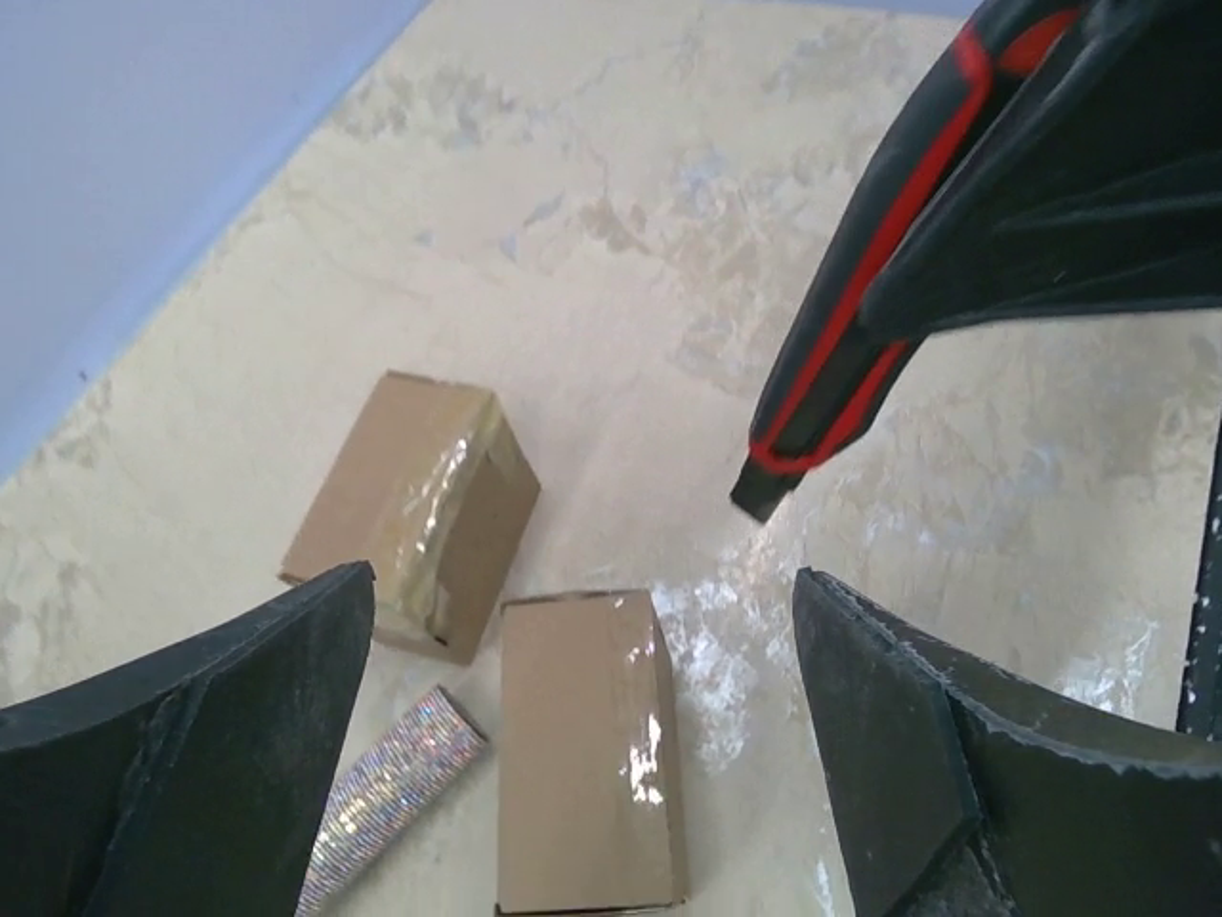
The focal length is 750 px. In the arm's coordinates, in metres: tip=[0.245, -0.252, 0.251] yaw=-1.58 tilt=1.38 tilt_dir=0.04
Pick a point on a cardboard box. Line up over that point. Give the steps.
Cardboard box: at (426, 497)
Where the gripper would land: (702, 768)
Error right in the image ≈ -0.106 m
Error up in the image ≈ 0.100 m
Image right, in the arm's axes = (cos(yaw), sin(yaw)) = (cos(-1.58), sin(-1.58)) = (-0.009, -1.000)
Image up, in the arm's axes = (-sin(yaw), cos(yaw)) = (1.000, -0.009)
Move = error right × image right + error up × image up = -0.106 × (-0.009, -1.000) + 0.100 × (1.000, -0.009) = (0.101, 0.105) m
Target = tip + move = (0.245, -0.252) + (0.101, 0.105) = (0.346, -0.147) m
Length of the move = √(0.101² + 0.105²) = 0.146 m
Lined up already (within 0.02 m)? 0.146 ≥ 0.02, so no
